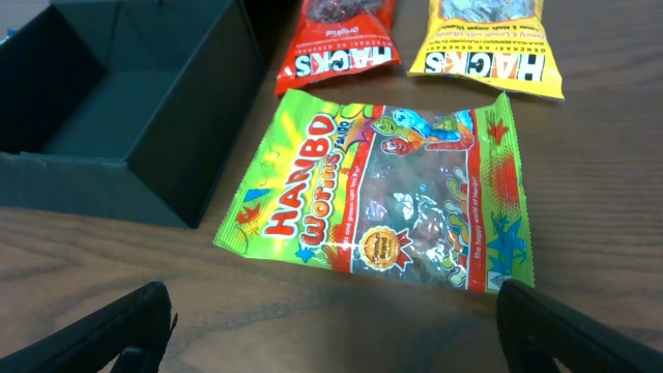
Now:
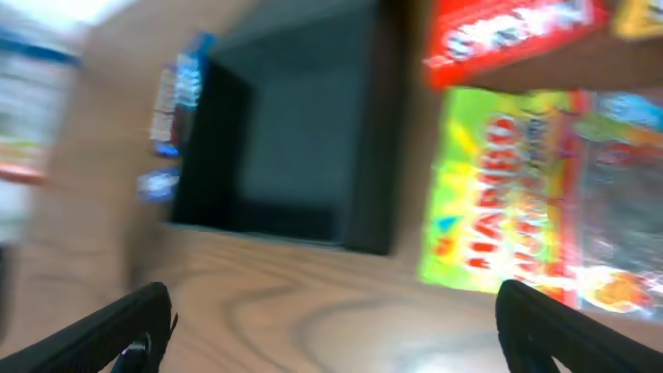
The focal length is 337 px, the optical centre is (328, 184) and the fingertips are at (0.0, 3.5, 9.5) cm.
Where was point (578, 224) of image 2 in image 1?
[360, 189]
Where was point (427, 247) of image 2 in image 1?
[232, 212]
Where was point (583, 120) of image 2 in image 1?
[377, 122]
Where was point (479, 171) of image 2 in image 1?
[295, 153]
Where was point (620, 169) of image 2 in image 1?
[396, 155]
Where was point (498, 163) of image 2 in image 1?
[312, 147]
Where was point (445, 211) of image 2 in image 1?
[260, 184]
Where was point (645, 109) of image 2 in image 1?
[416, 119]
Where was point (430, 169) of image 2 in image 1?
[258, 146]
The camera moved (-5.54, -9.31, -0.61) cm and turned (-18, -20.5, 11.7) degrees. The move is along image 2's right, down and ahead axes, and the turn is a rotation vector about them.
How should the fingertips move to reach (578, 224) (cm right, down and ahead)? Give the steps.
Same point in image 1: (360, 189)
Lens distortion: small
Without the rotation = (360, 189) rotated by (18, 20.5, -11.7) degrees = (486, 52)
Disparity in y = 52 - 224 = -172 px
Pixels from centre = 52 - 184 = -132 px
Depth = (focal length × move down - pixels from centre × move ahead) / disparity = (337 × (-9.31) - (-132) × (-0.61)) / (-172) = (-3137.47 - 80.52) / (-172) = -3217.99 / (-172) = 18.7 cm
Right of the camera ≈ 14.1 cm
Down from the camera ≈ 2.2 cm
From the fingertips = (right, down, depth) - fingertips = (14.1, 2.2, 18.7) - (0.0, 3.5, 9.5) = (14.1, -1.3, 9.2) cm
Between the fingers? no
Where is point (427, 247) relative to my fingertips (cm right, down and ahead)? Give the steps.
Same point in image 1: (232, 212)
Lens distortion: small
Without the rotation = (232, 212) rotated by (18, 20.5, -11.7) degrees = (351, 112)
Disparity in y = 112 - 247 = -135 px
Pixels from centre = 112 - 184 = -72 px
Depth = (focal length × move down - pixels from centre × move ahead) / disparity = (337 × (-9.31) - (-72) × (-0.61)) / (-135) = (-3137.47 - 43.92) / (-135) = -3181.39 / (-135) = 23.6 cm
Right of the camera = (x - centre x) × depth / focal length = (427 - 328) × 23.6 / 337 = 6.9 cm
Down from the camera = (y - centre y) × depth / focal length = (247 - 184) × 23.6 / 337 = 4.4 cm
From the fingertips = (right, down, depth) - fingertips = (6.9, 4.4, 23.6) - (0.0, 3.5, 9.5) = (6.9, 0.9, 14.1) cm
Between the fingers? no
